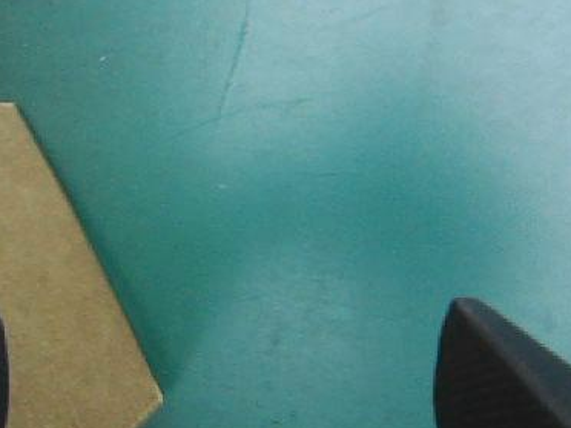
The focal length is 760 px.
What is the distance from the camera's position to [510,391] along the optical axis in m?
0.101

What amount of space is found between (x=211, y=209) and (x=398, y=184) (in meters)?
0.056

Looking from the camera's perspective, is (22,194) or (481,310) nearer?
(481,310)

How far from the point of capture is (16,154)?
0.719 ft

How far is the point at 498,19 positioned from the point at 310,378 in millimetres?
116

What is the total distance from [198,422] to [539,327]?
0.342ft

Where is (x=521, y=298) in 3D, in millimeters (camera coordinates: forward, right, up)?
(221, 64, -23)

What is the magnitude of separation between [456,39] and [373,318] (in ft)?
0.272

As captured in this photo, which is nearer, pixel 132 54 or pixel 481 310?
pixel 481 310

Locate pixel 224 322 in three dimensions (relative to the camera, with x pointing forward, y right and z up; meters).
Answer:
(0.235, -0.019, -0.033)

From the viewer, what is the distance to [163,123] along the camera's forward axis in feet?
0.750

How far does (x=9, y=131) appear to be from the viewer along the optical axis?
0.222m

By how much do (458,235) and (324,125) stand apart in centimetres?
4.8

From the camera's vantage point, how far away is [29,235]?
0.205 metres

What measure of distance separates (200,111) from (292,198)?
3.8cm

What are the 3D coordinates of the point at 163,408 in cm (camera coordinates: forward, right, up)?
(24.2, -3.9, -6.1)

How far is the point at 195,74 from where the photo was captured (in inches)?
8.85

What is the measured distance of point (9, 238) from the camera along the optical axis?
0.195m

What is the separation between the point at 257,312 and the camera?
0.233 metres

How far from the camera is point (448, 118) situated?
0.216 meters

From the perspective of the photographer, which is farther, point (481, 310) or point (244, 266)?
point (244, 266)
